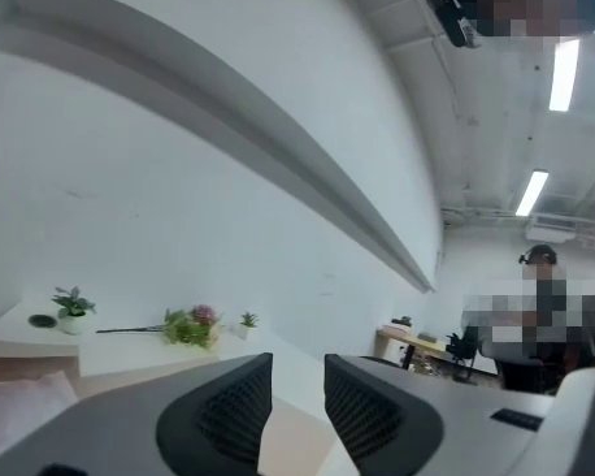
[request] Looking at this photo, what's the depth of the spot at pixel <343, 141>?
(A) 116.2 cm
(B) 167.3 cm
(C) 80.7 cm
(D) 240.9 cm
[reply] C
[request] How far from the spot at pixel <434, 220> is the spot at pixel <303, 92>?
(A) 68.3 cm
(B) 609.4 cm
(C) 293.8 cm
(D) 141.7 cm
[reply] C
[request] The spot at pixel <303, 92> vs the spot at pixel <455, 181>: is the first one farther from the camera?
(A) Yes
(B) No
[reply] B
[request] Give me the direct distance from the spot at pixel <455, 181> to the spot at pixel <343, 141>.
(A) 301.1 cm
(B) 151.1 cm
(C) 75.8 cm
[reply] A
[request] Depth reading at the spot at pixel <402, 260>?
(A) 191.8 cm
(B) 98.2 cm
(C) 374.7 cm
(D) 50.3 cm
[reply] A
[request] The spot at pixel <342, 98> — depth?
(A) 135.7 cm
(B) 80.3 cm
(C) 47.5 cm
(D) 229.4 cm
[reply] B
